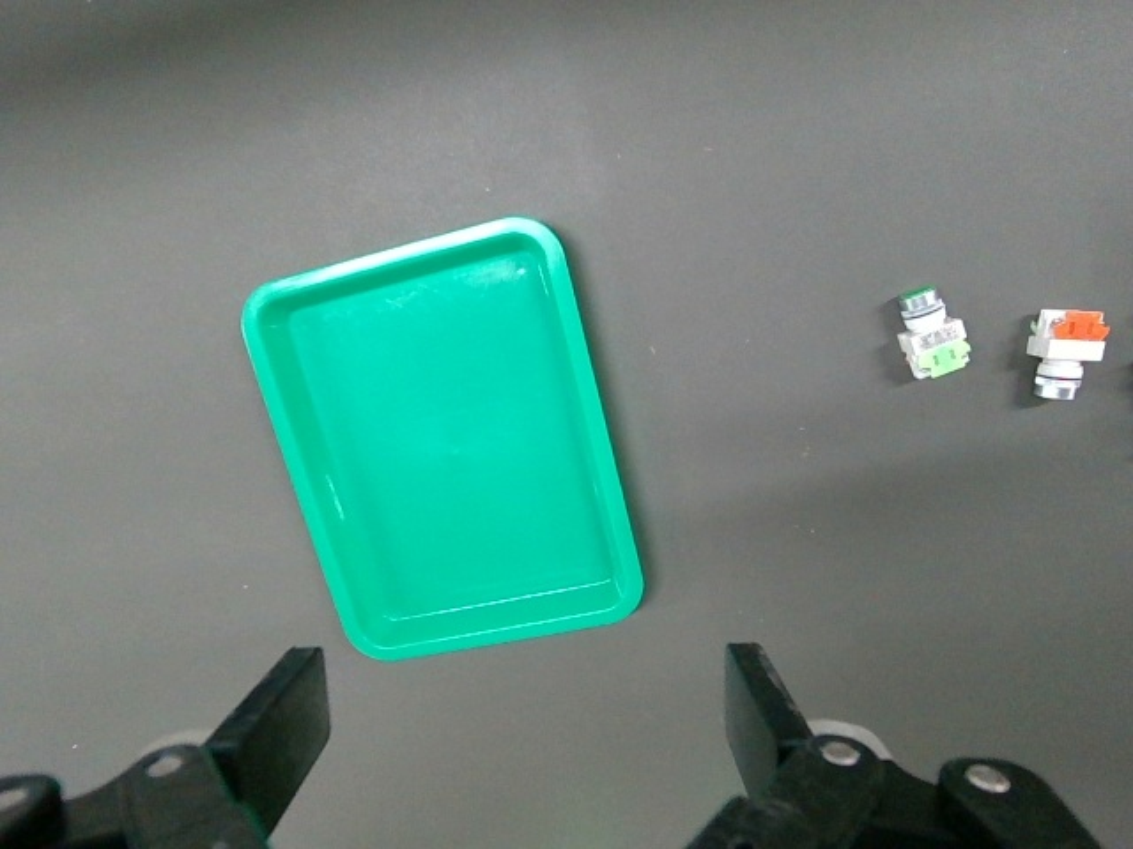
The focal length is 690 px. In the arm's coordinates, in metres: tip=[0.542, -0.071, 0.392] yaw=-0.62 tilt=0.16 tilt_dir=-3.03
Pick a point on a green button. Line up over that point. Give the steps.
Green button: pixel (935, 336)
Spot straight below the gripper: (618, 413)
Error right in the picture ≈ 0.227 m
Error up in the picture ≈ 0.060 m
Picture right, in the arm's axes = (cos(yaw), sin(yaw)) = (cos(-0.62), sin(-0.62)) = (0.814, -0.581)
Picture up, in the arm's axes = (-sin(yaw), cos(yaw)) = (0.581, 0.814)
Move = error right × picture right + error up × picture up = 0.227 × (0.814, -0.581) + 0.060 × (0.581, 0.814) = (0.220, -0.083) m
Target = tip + move = (0.542, -0.071) + (0.220, -0.083) = (0.762, -0.154) m
Distance to move = √(0.220² + (-0.083)²) = 0.235 m
Lined up before moving (within 0.02 m)? 0.235 ≥ 0.02, so no
